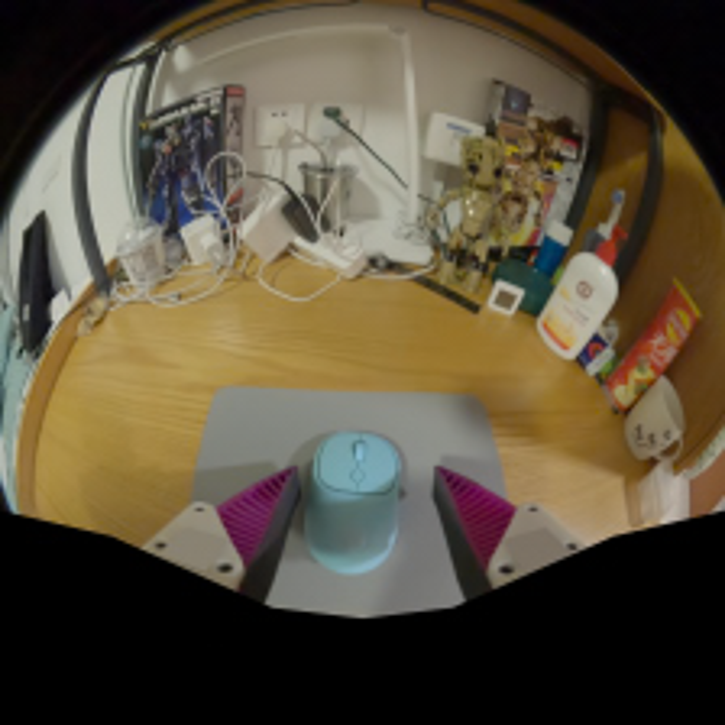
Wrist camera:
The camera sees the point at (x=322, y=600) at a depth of fourteen centimetres.
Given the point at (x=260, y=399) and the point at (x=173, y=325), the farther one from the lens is the point at (x=173, y=325).
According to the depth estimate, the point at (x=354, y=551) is fifteen centimetres from the camera.
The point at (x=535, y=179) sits thirty-three centimetres from the camera.
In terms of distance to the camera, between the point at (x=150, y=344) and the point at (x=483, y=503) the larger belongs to the point at (x=150, y=344).
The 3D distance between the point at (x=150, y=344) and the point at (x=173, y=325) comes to four centimetres.
